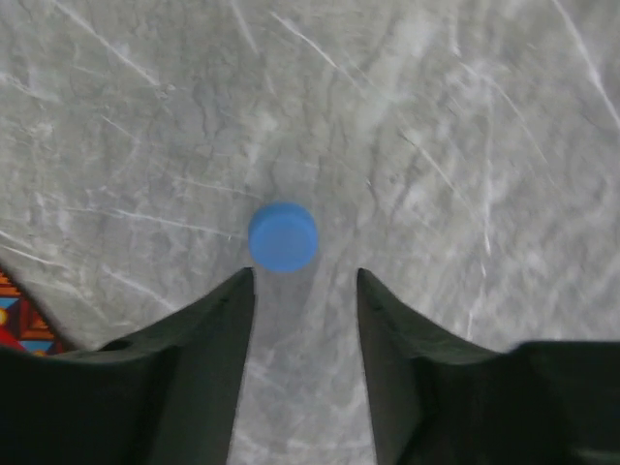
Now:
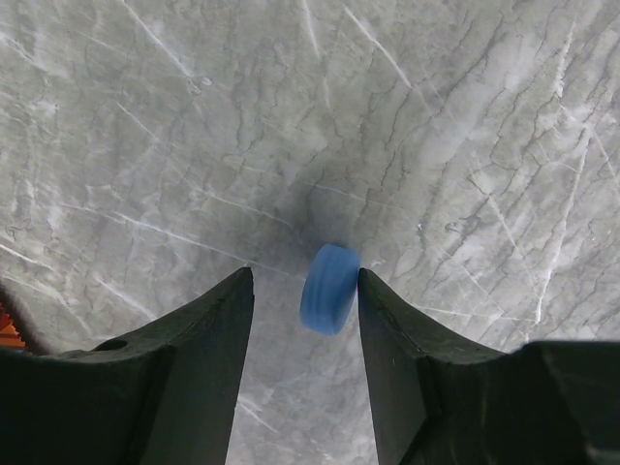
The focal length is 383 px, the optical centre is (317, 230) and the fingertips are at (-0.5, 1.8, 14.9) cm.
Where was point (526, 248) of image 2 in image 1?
[463, 188]
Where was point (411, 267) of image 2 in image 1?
[369, 219]
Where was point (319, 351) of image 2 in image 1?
[306, 307]
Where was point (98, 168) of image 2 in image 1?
[94, 172]
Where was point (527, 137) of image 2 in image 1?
[439, 93]
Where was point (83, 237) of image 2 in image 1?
[90, 235]
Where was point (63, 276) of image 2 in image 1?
[77, 272]
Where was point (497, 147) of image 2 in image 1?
[417, 105]
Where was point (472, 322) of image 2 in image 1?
[432, 261]
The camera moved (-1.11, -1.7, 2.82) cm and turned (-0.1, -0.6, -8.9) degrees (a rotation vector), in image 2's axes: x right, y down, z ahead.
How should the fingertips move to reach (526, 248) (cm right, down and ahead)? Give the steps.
Match in image 1: (463, 188)
Lens distortion: small
Corrected for the turn = (463, 188) rotated by (0.1, 0.6, 8.9) degrees = (472, 211)
Parallax in x = 472 − 526 = -54 px
Pixels from centre = 472 − 317 = 155 px
Depth = (focal length × move right − pixels from centre × move ahead) ÷ parallax = (383 × (-1.11) − 155 × 2.82) ÷ (-54) = (-425.13 − 437.1) ÷ (-54) = -862.23 ÷ (-54) = 16.0 cm
Right of the camera = (x − centre x) × depth ÷ focal length = (526 − 317) × 16.0 ÷ 383 = 8.7 cm
Down from the camera = (y − centre y) × depth ÷ focal length = (248 − 230) × 16.0 ÷ 383 = 0.8 cm
From the fingertips = (right, down, depth) − fingertips = (8.7, 0.8, 16.0) − (-0.5, 1.8, 14.9) = (9.2, -1.0, 1.1) cm
Would the fingertips close on that exact spot? no
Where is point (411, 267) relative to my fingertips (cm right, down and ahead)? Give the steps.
Match in image 1: (369, 219)
Lens distortion: small
Corrected for the turn = (369, 219) rotated by (0.1, 0.6, 8.9) degrees = (374, 227)
Parallax in y = 227 − 267 = -40 px
Pixels from centre = 227 − 230 = -3 px
Depth = (focal length × move down − pixels from centre × move ahead) ÷ parallax = (383 × (-1.7) − (-3) × 2.82) ÷ (-40) = (-651.1 − (-8.46)) ÷ (-40) = -642.64 ÷ (-40) = 16.1 cm
Right of the camera = (x − centre x) × depth ÷ focal length = (411 − 317) × 16.1 ÷ 383 = 4.0 cm
Down from the camera = (y − centre y) × depth ÷ focal length = (267 − 230) × 16.1 ÷ 383 = 1.6 cm
From the fingertips = (right, down, depth) − fingertips = (4.0, 1.6, 16.1) − (-0.5, 1.8, 14.9) = (4.5, -0.2, 1.2) cm
Would the fingertips close on that exact spot? maybe
